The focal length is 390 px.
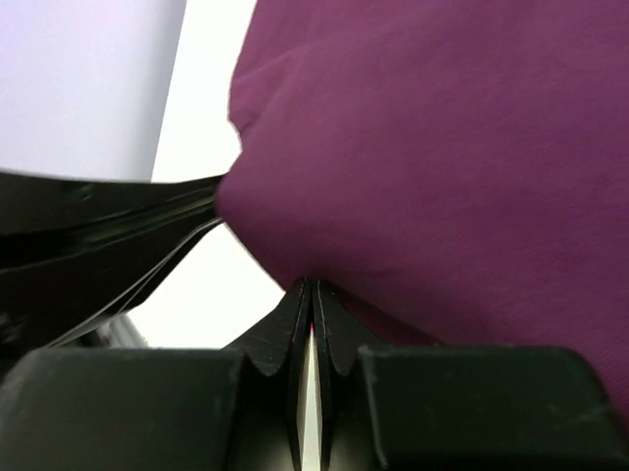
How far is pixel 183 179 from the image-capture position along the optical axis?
0.48 m

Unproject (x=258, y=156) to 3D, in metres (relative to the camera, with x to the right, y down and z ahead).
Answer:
(-0.024, -0.034, 0.172)

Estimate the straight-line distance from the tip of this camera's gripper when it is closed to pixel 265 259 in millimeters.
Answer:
23

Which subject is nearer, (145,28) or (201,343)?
(201,343)

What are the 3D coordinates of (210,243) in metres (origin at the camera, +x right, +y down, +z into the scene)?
(-0.104, 0.010, 0.397)

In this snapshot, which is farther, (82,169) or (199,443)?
(82,169)

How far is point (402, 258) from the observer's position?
0.392ft

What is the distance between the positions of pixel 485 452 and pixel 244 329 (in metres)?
0.31

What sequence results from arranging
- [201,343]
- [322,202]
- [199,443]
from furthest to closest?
[201,343] → [322,202] → [199,443]

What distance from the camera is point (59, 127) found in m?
0.50

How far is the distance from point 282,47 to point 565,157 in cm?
15.5

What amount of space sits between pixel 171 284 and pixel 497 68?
43.3cm

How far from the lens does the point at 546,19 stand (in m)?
0.12

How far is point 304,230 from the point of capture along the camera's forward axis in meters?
0.14

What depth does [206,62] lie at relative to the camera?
0.48 metres

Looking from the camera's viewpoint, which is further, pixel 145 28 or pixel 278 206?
pixel 145 28

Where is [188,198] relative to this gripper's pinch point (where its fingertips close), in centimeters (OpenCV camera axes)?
(-5.2, -3.4, 2.1)

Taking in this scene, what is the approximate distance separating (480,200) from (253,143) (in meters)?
0.11

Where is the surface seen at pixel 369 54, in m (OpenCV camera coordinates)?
(0.022, -0.071, 0.153)

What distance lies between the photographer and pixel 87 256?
0.13m

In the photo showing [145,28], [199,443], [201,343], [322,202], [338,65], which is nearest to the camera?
[199,443]

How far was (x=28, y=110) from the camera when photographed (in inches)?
18.89

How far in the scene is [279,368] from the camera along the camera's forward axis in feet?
0.22

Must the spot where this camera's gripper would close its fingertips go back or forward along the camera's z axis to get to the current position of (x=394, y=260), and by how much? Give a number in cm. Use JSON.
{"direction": "back", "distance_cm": 2.8}

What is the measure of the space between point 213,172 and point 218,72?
0.400 feet

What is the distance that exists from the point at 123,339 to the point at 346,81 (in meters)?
0.55

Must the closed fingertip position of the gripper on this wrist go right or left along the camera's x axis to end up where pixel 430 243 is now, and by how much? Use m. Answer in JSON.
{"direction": "right", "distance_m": 0.038}
